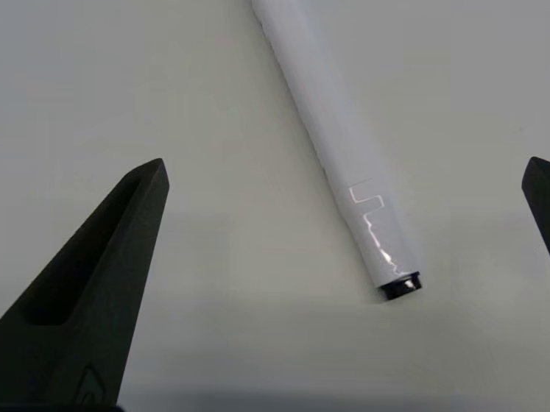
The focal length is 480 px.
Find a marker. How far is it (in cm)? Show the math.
Pixel: (347, 150)
Edges: (300, 116), (346, 96)
Span in the image = √((346 - 300)² + (116 - 96)²) = 50 px
True span ≈ 1.8 cm
Distance from the camera = focal length · true span / span in the image = 480 · 1.8 / 50 = 17.3 cm
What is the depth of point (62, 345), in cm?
6.9
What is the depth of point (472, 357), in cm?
15.2
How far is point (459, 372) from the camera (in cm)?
15.1
